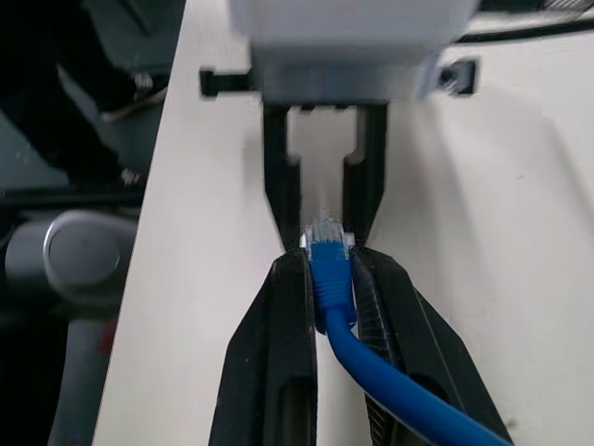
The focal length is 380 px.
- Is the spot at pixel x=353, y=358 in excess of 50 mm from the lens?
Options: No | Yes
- Yes
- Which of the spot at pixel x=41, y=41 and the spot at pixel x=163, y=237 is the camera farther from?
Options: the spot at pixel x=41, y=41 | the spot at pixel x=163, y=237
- the spot at pixel x=41, y=41
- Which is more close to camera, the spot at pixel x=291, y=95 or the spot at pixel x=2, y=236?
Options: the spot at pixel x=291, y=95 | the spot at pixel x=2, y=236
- the spot at pixel x=291, y=95
